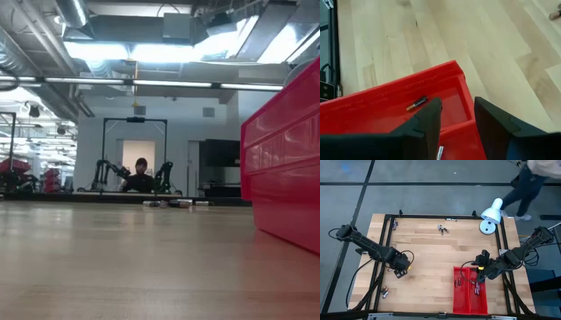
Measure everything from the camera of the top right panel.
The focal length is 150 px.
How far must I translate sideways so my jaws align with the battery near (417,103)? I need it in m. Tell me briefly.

Probably 0.07 metres left.

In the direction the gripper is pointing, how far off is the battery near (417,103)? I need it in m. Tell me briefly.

About 0.18 metres along the axis.

